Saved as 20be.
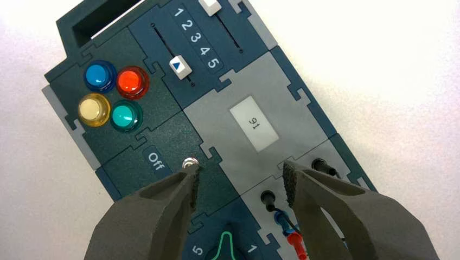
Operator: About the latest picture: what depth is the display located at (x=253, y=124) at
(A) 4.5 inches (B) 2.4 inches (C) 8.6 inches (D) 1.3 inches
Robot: (C) 8.6 inches
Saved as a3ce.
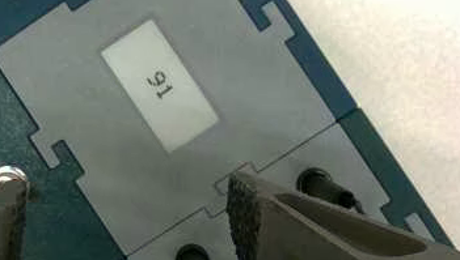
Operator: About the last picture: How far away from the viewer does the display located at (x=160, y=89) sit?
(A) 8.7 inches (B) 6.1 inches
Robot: (A) 8.7 inches
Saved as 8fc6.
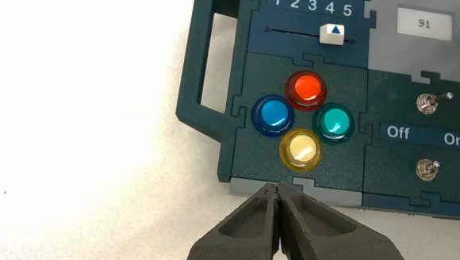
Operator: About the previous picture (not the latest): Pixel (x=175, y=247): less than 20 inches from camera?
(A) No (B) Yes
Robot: (B) Yes
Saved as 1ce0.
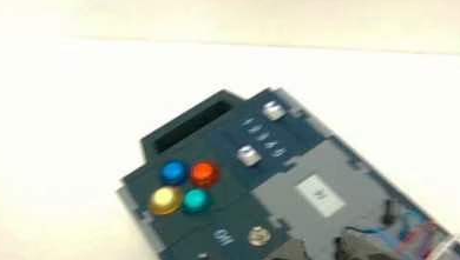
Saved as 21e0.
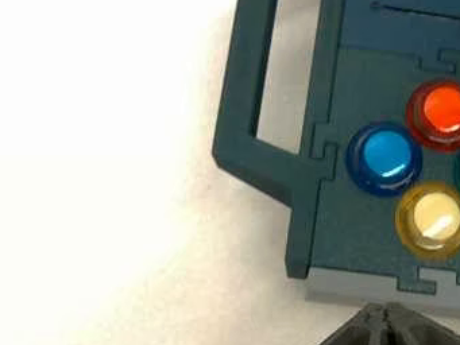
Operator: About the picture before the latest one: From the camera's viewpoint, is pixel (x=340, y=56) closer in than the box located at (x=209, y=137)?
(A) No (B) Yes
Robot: (A) No
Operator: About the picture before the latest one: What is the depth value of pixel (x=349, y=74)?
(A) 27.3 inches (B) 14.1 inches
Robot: (A) 27.3 inches
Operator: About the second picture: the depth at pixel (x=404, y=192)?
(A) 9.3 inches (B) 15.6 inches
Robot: (A) 9.3 inches
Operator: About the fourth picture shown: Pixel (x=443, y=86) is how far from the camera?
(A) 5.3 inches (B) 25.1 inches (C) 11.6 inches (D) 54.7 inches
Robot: (B) 25.1 inches
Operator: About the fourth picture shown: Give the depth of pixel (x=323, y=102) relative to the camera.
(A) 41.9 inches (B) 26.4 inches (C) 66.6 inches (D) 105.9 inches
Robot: (B) 26.4 inches
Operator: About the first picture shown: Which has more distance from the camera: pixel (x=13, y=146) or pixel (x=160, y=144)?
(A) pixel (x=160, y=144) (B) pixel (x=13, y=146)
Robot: (B) pixel (x=13, y=146)
